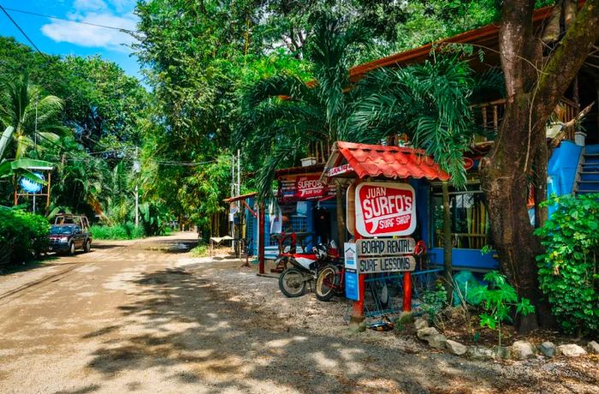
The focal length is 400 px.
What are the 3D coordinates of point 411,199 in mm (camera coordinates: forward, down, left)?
(6430, 34, -1790)

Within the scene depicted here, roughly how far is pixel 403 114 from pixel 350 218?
7.53ft

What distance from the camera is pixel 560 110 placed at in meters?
8.95

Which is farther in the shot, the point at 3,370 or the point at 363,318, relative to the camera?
the point at 363,318

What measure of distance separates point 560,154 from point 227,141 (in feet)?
54.1

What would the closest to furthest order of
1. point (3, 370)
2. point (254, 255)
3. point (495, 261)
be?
point (3, 370) < point (495, 261) < point (254, 255)

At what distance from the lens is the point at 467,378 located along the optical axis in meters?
4.20

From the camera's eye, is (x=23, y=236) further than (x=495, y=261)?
Yes

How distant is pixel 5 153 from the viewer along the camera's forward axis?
15.2m

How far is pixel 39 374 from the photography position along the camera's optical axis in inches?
171

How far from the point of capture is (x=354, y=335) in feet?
19.3

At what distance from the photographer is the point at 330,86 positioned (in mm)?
8203

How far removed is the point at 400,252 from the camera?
20.9 feet

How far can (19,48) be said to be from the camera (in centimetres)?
3456

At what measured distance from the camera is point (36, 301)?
27.3 ft

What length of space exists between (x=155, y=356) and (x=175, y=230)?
212 feet

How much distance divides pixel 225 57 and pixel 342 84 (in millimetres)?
16045

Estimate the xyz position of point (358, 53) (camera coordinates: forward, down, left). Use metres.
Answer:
(13.62, -4.87, -1.99)

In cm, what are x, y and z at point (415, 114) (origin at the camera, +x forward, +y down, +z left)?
(702, -144, -203)

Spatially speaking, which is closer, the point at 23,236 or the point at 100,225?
the point at 23,236

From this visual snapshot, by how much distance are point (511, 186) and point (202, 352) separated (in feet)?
15.5

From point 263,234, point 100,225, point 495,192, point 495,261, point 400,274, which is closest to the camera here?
point 495,192

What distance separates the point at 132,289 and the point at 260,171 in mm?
4249
